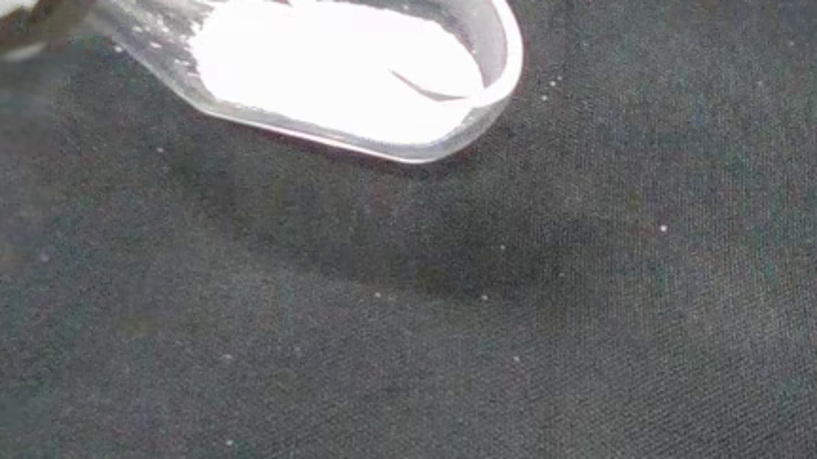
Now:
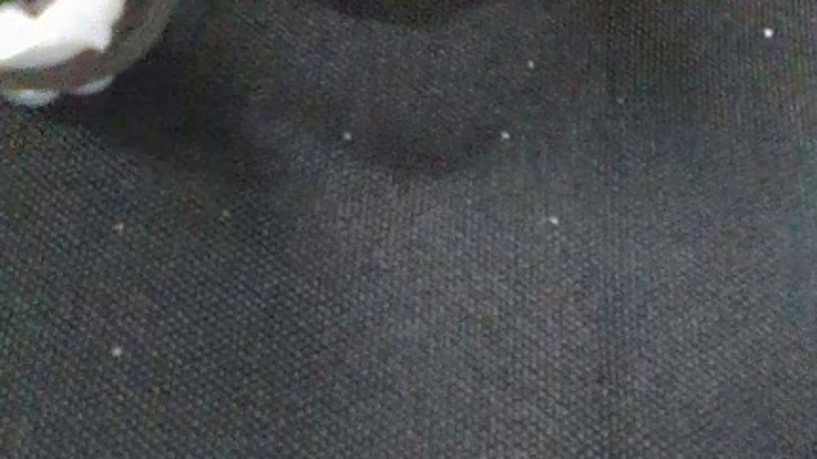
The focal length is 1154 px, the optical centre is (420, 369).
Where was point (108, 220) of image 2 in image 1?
[215, 345]
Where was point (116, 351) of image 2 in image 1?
[222, 437]
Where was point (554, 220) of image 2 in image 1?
[516, 358]
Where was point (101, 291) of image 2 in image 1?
[211, 395]
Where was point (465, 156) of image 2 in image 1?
[456, 308]
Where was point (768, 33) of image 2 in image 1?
[667, 226]
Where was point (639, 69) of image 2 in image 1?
[577, 249]
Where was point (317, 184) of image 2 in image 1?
[355, 324]
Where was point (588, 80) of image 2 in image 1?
[541, 256]
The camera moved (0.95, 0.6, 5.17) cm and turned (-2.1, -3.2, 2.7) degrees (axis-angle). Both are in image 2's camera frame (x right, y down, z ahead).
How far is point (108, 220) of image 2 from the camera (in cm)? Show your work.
Same point in image 1: (215, 345)
Lens distortion: small
Corrected for the turn = (215, 345) rotated by (2.1, 3.2, -2.7) degrees = (279, 311)
Parallax in x = 279 - 108 = 171 px
Pixels from centre = 279 - 420 = -141 px
Depth = (focal length * move right - pixels from centre * move ahead) / parallax = (1154 * 0.95 - (-141) * 5.17) / 171 = (1096.3 - (-728.97)) / 171 = 1825.27 / 171 = 10.7 cm
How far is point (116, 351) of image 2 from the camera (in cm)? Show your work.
Same point in image 1: (222, 437)
Lens distortion: small
Corrected for the turn = (222, 437) rotated by (2.1, 3.2, -2.7) degrees = (290, 402)
Parallax in x = 290 - 116 = 174 px
Pixels from centre = 290 - 420 = -130 px
Depth = (focal length * move right - pixels from centre * move ahead) / parallax = (1154 * 0.95 - (-130) * 5.17) / 174 = (1096.3 - (-672.1)) / 174 = 1768.4 / 174 = 10.2 cm
